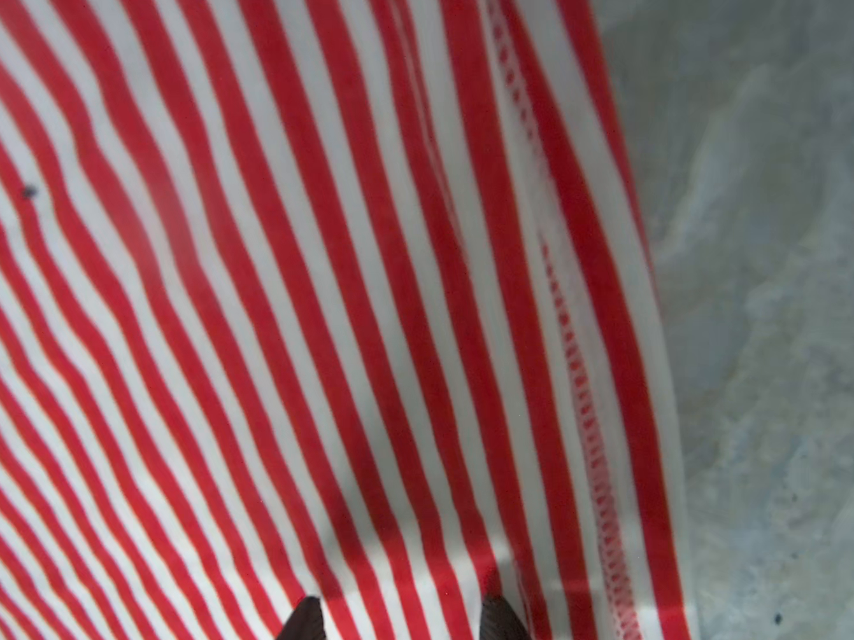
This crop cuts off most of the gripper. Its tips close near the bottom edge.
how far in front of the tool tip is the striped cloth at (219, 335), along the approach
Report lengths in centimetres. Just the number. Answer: 1.9
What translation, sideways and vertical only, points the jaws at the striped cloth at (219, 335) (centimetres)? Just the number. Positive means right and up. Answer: (-3.4, 5.6)
